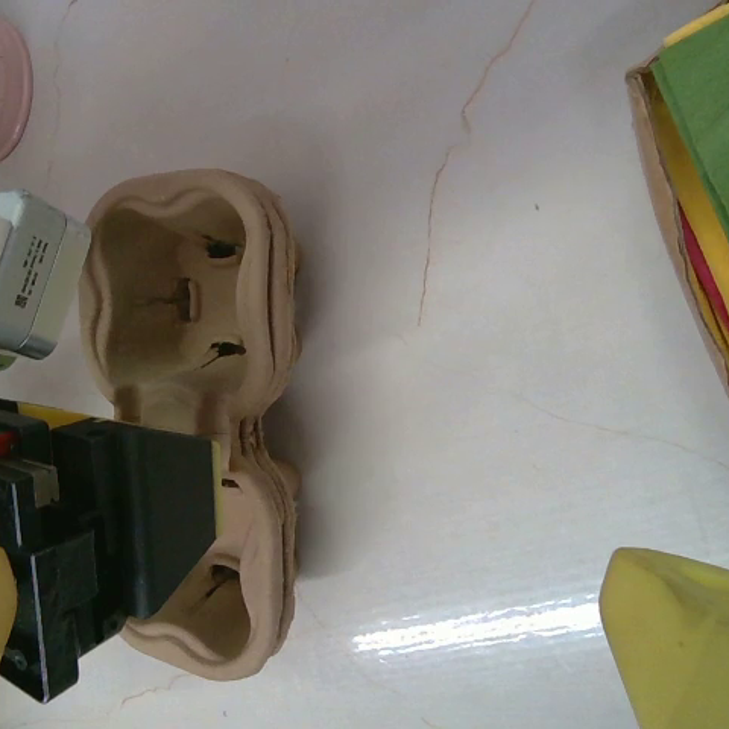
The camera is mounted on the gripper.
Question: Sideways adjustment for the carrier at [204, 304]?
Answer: Left: 4.9 centimeters

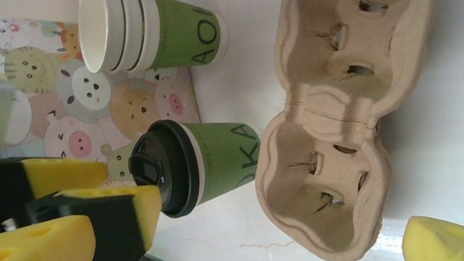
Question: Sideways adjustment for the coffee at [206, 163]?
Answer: Left: 3.5 centimeters

